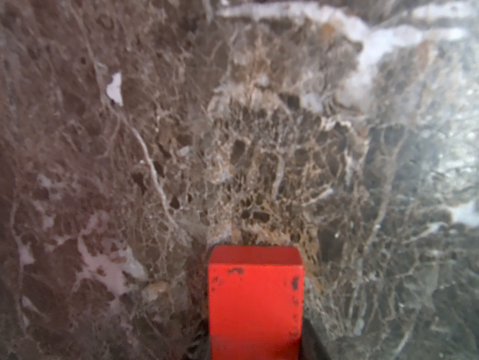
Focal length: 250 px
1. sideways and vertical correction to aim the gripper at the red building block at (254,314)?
left: 0.1 cm and up: 2.0 cm
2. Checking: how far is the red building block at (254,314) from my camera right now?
7.9 cm
